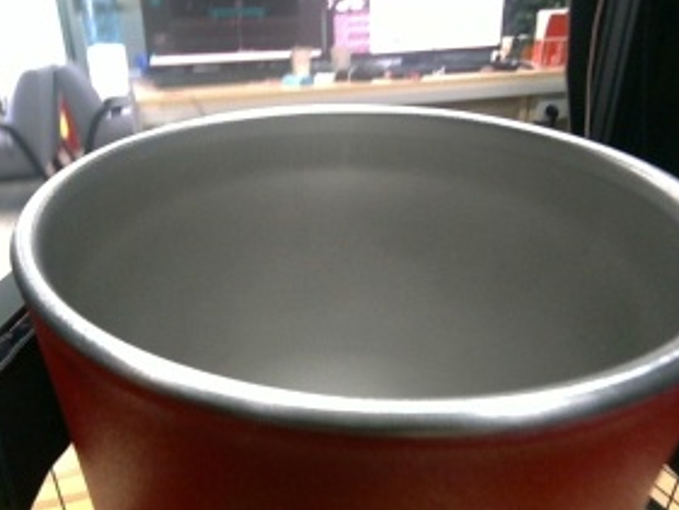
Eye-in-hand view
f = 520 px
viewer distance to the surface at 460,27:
185 cm.
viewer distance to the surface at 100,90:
302 cm.
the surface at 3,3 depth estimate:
275 cm.
